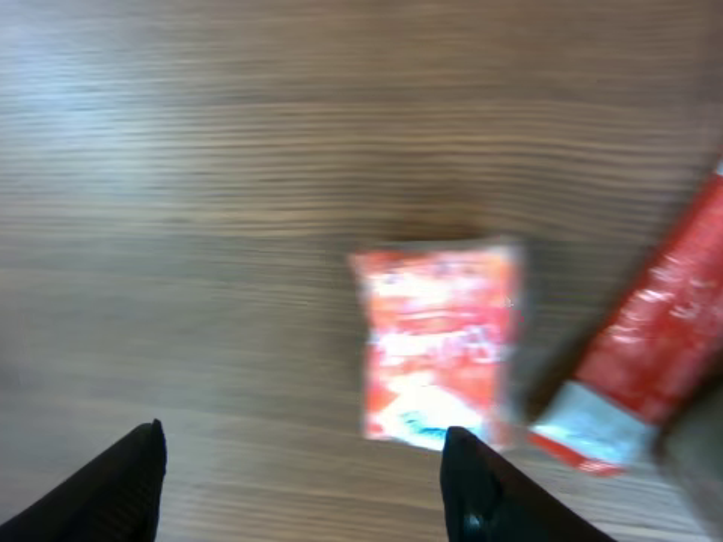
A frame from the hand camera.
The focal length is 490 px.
How far is the red packet at pixel (649,351) laterally from where the fingertips are?
12.5 cm right.
How far does the hand need to go straight ahead to be even with the red packet at pixel (649,351)?
About 7.6 cm.
